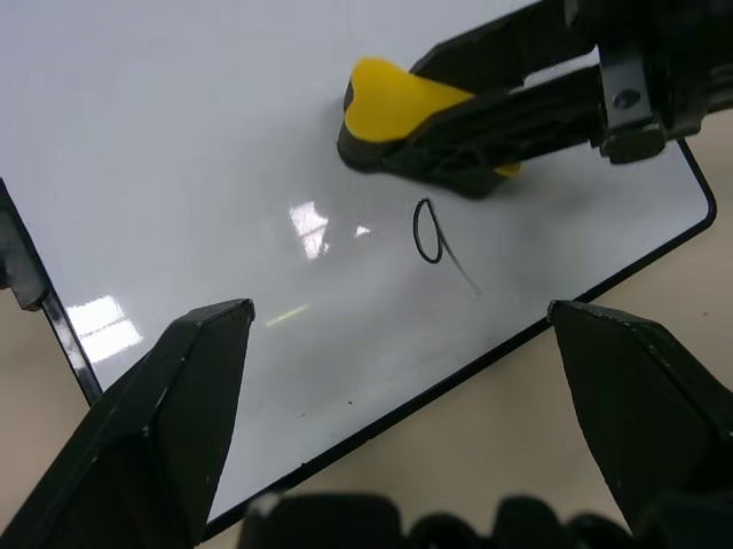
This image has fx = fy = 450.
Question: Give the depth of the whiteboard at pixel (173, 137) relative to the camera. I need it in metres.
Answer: 0.160

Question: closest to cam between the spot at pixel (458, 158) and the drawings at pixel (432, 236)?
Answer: spot at pixel (458, 158)

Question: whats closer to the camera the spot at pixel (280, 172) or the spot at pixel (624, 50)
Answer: spot at pixel (624, 50)

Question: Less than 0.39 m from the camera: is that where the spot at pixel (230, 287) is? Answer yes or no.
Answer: Yes.

